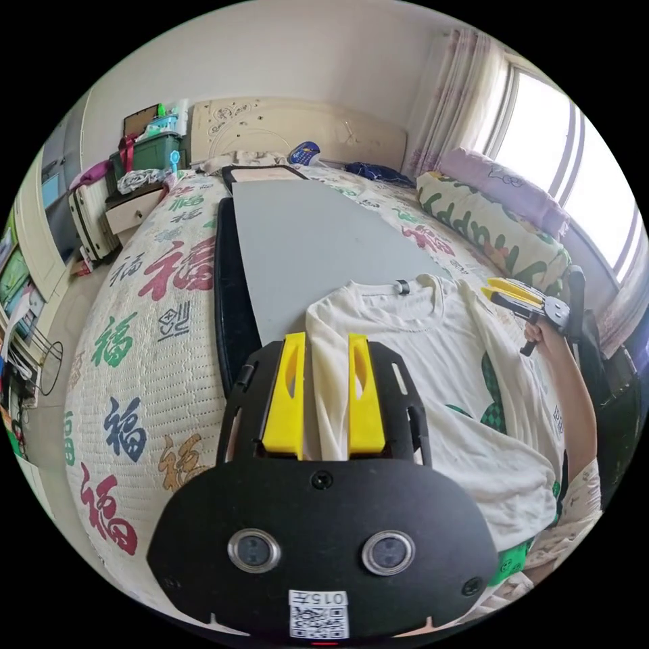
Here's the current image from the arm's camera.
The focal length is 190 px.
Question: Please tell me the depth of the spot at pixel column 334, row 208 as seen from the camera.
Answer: 59 cm.

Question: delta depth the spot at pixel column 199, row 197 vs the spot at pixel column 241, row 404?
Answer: 53 cm.

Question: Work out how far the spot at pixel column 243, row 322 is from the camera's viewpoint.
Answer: 25 cm.

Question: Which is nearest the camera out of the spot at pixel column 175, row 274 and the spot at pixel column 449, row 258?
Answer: The spot at pixel column 175, row 274.

